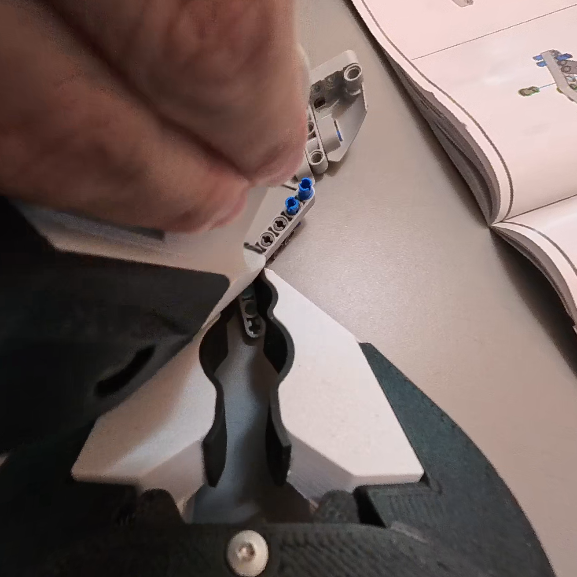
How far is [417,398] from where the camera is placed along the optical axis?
8.1 cm

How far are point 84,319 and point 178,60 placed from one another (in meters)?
0.026

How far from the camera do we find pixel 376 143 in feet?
0.586

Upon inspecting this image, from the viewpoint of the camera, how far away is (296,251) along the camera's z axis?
16.0 centimetres

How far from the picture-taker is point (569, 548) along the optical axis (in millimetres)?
128

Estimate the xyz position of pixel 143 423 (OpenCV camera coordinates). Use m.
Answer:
(-0.030, 0.028, 0.068)

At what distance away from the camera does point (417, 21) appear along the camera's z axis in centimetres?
19.8

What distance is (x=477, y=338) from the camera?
0.150 meters

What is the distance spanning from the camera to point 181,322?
5.9cm

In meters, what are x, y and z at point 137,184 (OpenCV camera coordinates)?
(-0.018, -0.012, 0.040)

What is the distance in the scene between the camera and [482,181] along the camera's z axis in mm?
165

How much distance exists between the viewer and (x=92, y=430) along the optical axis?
0.214 ft

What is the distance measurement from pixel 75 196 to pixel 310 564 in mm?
55

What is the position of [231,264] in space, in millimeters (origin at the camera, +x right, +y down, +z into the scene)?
(-14, -5, 81)
